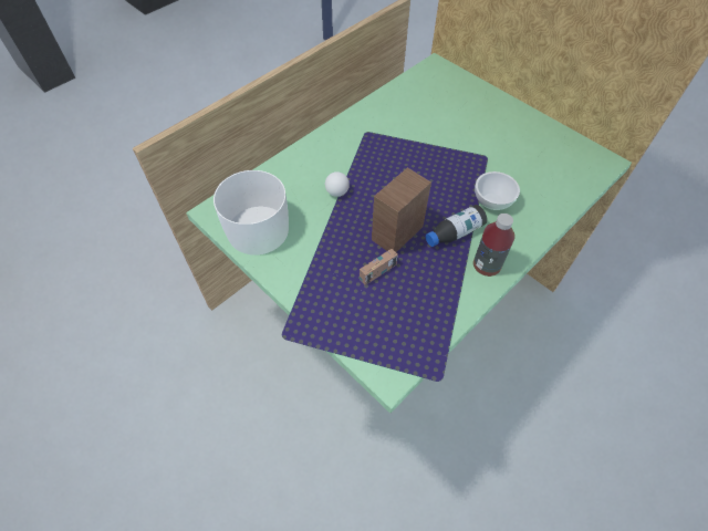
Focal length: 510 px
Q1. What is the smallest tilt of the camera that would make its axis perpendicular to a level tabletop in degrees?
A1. 34

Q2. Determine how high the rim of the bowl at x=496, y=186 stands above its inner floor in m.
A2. 0.045

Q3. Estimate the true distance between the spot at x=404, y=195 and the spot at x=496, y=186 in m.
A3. 0.307

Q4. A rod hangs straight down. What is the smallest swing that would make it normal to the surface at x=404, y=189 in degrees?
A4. 0

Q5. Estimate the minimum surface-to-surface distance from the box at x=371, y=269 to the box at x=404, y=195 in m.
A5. 0.011

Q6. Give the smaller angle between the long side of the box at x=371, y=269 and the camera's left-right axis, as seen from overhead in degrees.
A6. 38

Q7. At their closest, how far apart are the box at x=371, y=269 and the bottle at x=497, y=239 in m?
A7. 0.166

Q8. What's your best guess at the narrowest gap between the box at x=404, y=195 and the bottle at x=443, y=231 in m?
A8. 0.029

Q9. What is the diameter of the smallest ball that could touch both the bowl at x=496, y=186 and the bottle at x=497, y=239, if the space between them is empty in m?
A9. 0.101

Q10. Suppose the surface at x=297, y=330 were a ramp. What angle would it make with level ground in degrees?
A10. 0

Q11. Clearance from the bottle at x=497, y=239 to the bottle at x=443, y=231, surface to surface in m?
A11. 0.046

